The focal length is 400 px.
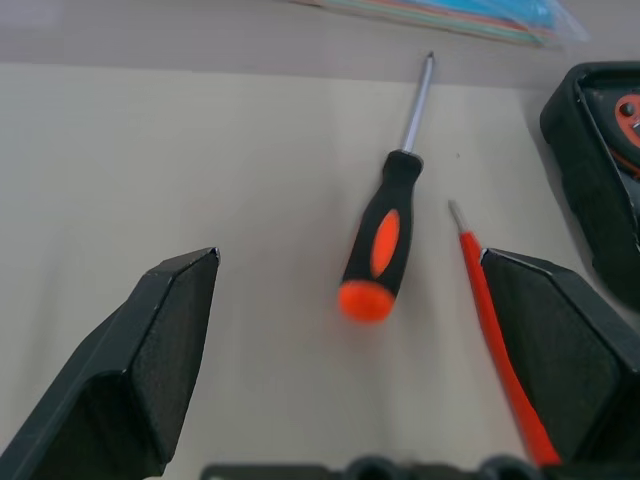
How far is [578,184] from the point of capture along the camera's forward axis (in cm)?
20.3

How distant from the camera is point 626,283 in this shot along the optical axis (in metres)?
0.180

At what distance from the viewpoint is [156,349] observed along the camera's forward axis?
0.215ft

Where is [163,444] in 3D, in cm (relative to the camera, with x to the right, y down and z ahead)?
(-2.7, 3.5, 6.7)

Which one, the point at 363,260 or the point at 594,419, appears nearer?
the point at 594,419

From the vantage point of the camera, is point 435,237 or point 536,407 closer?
point 536,407

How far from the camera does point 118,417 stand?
61mm

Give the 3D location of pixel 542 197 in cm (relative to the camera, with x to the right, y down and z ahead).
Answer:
(12.2, -2.5, 21.3)

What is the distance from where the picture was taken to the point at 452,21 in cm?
25.8

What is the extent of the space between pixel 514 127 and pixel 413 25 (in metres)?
0.098

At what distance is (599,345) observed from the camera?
62 millimetres

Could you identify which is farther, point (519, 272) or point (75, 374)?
point (519, 272)

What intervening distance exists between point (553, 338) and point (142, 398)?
0.072 m

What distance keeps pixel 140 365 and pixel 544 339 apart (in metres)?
0.073

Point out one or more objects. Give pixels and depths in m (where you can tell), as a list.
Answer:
- tester (495, 329)
- screwdriver (380, 241): 0.165 m

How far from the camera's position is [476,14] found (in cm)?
26.1

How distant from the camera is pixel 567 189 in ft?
0.695

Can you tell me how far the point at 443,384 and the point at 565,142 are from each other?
0.490 ft
